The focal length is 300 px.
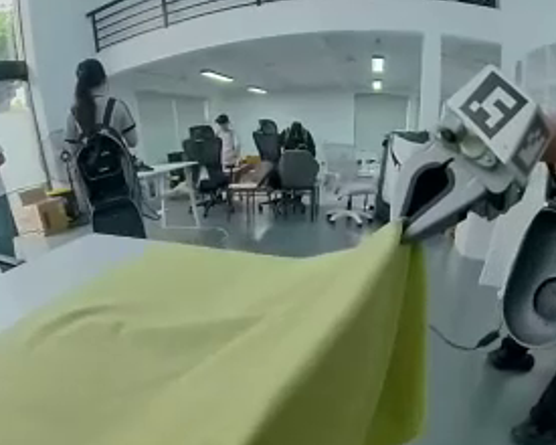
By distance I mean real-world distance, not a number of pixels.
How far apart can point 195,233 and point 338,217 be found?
1.675 metres

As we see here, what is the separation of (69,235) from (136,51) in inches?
127.35

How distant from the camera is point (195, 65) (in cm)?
541.4

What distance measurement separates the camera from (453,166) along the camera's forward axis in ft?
1.107

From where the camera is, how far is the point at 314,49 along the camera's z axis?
16.257 ft

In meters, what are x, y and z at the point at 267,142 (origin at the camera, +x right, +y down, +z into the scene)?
(-0.107, -0.950, 3.809)

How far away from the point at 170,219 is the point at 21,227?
2.416m

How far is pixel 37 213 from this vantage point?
138.81 inches

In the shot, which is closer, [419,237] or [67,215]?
[419,237]

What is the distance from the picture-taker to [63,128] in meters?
4.415

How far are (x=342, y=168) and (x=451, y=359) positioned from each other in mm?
2442

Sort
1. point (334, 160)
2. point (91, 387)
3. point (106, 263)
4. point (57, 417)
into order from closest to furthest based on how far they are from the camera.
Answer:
point (57, 417), point (91, 387), point (106, 263), point (334, 160)

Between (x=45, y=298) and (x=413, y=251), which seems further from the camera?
(x=45, y=298)

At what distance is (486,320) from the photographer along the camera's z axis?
182.1 centimetres

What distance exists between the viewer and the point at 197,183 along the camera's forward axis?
3973 mm

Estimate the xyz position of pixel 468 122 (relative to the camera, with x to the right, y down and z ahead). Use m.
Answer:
(0.190, -0.109, 0.307)

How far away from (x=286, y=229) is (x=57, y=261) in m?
2.884

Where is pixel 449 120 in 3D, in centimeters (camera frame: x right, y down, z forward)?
(17.9, -11.4, 32.5)

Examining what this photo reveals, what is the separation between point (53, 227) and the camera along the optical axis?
146.91 inches

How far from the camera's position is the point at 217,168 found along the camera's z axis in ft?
12.747

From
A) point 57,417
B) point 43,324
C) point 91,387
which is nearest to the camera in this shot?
point 57,417

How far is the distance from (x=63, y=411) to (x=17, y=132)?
5419mm

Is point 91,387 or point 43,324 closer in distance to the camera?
point 91,387
